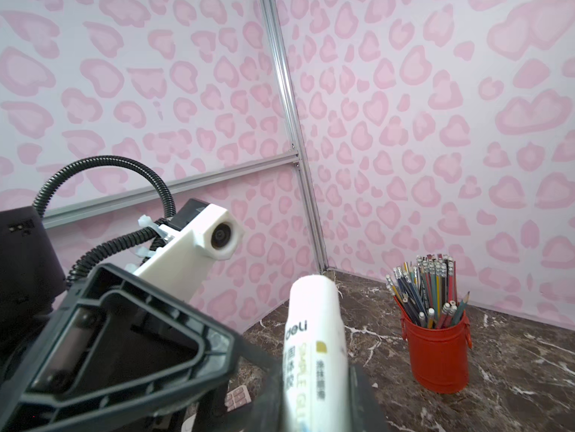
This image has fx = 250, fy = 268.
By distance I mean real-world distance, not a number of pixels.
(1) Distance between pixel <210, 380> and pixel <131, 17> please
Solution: Somewhere around 766 mm.
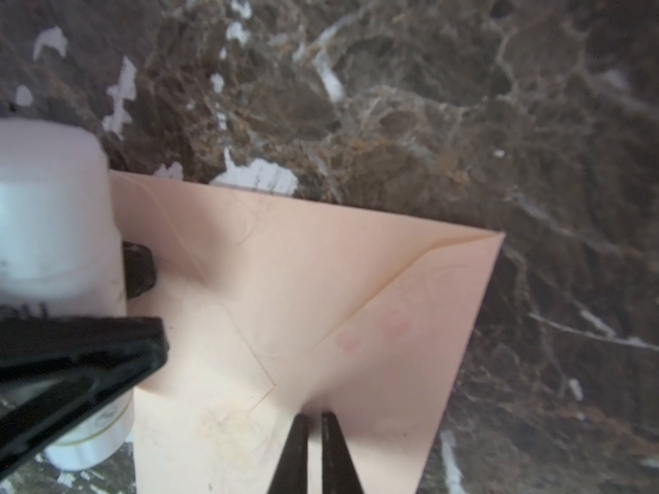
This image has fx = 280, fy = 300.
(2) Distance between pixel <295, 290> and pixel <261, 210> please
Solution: Somewhere around 24 mm.
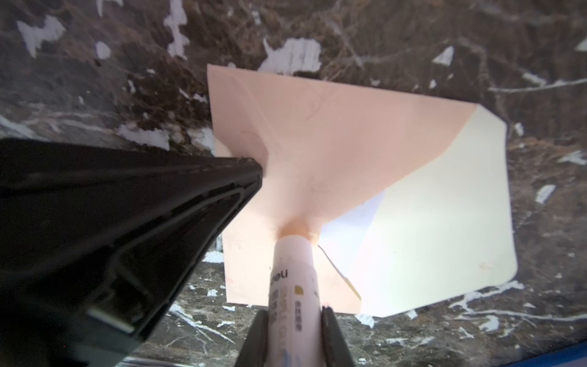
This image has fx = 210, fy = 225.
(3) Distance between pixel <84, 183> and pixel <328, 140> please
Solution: Somewhere around 87 mm.
